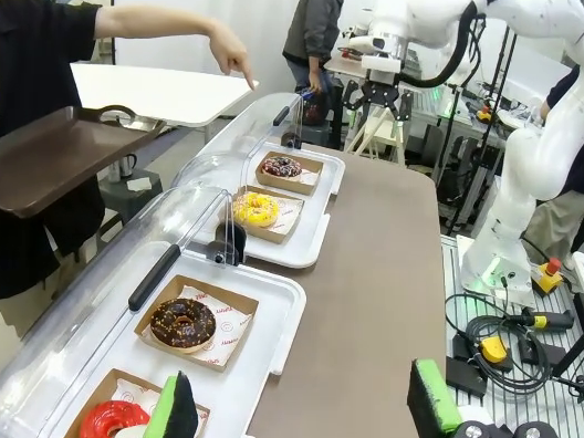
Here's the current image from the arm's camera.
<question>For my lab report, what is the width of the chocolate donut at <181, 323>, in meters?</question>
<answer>0.09 meters</answer>
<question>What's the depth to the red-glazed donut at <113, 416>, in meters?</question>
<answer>0.42 meters</answer>
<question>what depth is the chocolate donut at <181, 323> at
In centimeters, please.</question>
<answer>55 centimeters</answer>
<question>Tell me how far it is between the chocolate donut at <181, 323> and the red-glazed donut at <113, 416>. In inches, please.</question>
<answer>7 inches</answer>
